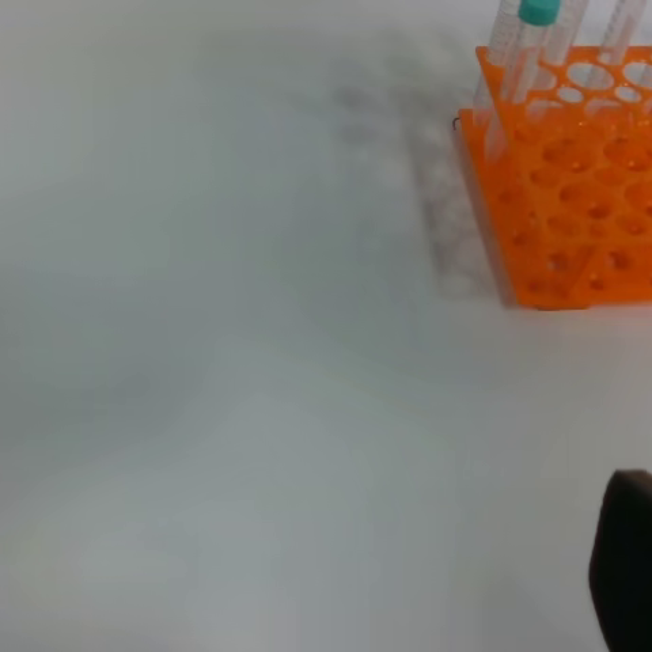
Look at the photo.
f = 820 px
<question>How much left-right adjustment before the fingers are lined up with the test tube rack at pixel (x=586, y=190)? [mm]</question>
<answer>right by 162 mm</answer>
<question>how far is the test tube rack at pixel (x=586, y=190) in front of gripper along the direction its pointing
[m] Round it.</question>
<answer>roughly 0.31 m</answer>
